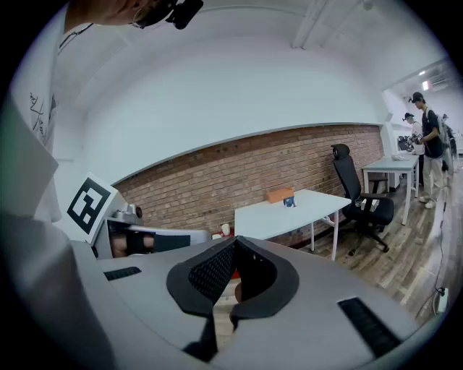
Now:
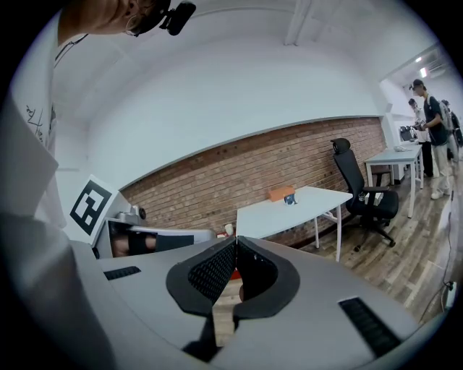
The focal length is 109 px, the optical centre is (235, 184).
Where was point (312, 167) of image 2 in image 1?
[311, 170]
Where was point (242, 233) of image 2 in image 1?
[241, 234]
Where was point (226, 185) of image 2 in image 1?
[225, 184]
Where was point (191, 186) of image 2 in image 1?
[188, 183]
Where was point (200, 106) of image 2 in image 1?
[202, 102]
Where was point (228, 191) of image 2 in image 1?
[227, 191]
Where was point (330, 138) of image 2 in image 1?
[330, 143]
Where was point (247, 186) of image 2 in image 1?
[245, 186]
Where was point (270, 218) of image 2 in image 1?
[269, 220]
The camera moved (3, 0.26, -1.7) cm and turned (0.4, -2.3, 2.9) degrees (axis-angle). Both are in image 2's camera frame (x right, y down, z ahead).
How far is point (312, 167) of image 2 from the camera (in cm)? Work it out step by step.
In image 1: (311, 170)
Lens distortion: too large to triangulate
Estimated depth ≈ 107.6 cm
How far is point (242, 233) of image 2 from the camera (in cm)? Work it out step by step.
In image 1: (241, 234)
Lens distortion: small
With the camera's turn undone = (241, 234) rotated by (-0.4, 2.3, -2.9) degrees = (248, 235)
Disparity in x = 248 - 242 = 6 px, too small to triangulate
Estimated depth ≈ 61.2 cm
